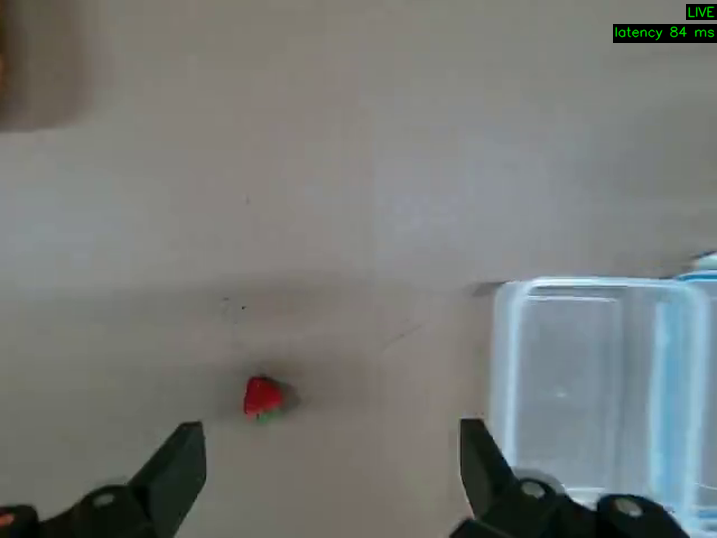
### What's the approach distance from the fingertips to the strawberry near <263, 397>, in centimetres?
17.5 cm.

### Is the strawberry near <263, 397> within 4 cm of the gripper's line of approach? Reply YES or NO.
NO.

